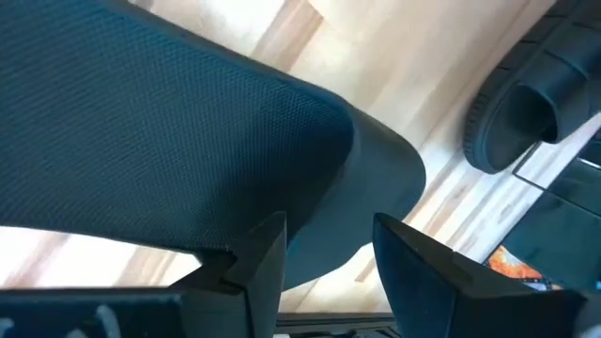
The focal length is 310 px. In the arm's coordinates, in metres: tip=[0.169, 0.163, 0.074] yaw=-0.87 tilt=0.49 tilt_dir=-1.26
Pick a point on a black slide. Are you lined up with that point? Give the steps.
Black slide: pixel (547, 53)
Where the gripper would land: (250, 132)
Offset right in the picture: about 0.241 m
Offset up in the picture: about 0.032 m
Picture right, in the arm's axes = (cos(yaw), sin(yaw)) = (cos(-0.87), sin(-0.87)) = (0.645, -0.764)
Picture up, in the arm's axes = (-sin(yaw), cos(yaw)) = (0.764, 0.645)
Move = offset right * picture right + offset up * picture up = 0.241 * (0.645, -0.764) + 0.032 * (0.764, 0.645) = (0.180, -0.163) m
Goal = tip + move = (0.169, 0.163) + (0.180, -0.163) = (0.349, 0.000) m
Length of the move = sqrt(0.180^2 + (-0.163)^2) = 0.243 m
Lined up (within 0.02 m)? 0.243 >= 0.02, so no
